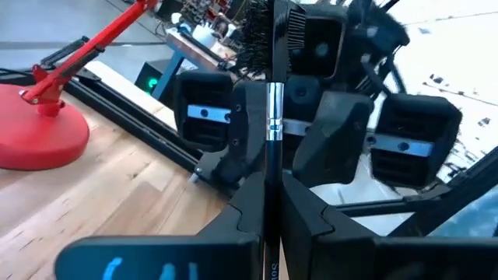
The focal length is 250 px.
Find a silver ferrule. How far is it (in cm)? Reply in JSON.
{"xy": [274, 86], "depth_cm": 8.9}
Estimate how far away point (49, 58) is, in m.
0.312
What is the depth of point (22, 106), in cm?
32.9
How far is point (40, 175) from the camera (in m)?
0.301
